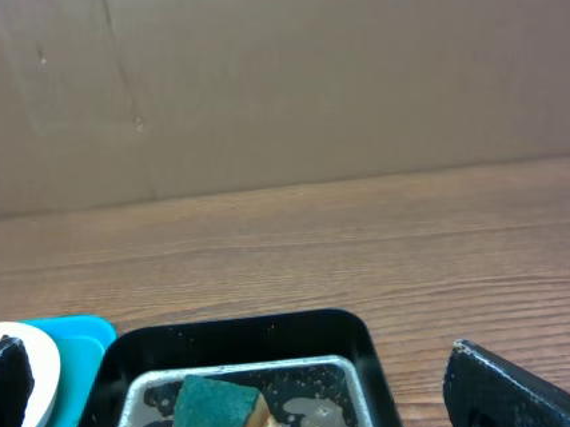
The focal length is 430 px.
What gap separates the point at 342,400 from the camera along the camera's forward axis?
0.979 feet

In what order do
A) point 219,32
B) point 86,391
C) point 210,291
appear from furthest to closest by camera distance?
point 219,32, point 210,291, point 86,391

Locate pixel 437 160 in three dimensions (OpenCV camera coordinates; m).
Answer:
(0.206, -0.073, 0.618)

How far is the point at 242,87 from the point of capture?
55.0 cm

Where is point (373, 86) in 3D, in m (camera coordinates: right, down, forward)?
(0.110, -0.162, 0.561)

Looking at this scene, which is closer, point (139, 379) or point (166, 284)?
point (139, 379)

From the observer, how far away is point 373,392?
0.290 metres

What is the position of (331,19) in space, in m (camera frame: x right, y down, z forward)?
(0.055, -0.232, 0.520)

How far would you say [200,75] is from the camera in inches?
21.23

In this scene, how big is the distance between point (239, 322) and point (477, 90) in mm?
444

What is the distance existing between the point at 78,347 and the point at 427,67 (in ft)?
1.651

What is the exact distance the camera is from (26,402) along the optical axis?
0.294 ft

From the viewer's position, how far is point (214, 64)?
53.4cm

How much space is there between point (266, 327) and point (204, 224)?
0.252 meters

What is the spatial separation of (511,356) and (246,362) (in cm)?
18.9

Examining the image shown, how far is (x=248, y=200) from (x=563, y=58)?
0.426 meters

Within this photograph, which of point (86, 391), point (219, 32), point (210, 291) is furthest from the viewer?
point (219, 32)

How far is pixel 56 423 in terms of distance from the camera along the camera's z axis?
292 mm

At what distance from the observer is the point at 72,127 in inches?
21.99

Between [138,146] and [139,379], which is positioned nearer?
[139,379]

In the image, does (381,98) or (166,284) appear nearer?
(166,284)

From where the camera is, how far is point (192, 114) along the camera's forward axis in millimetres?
562

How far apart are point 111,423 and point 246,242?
252 millimetres
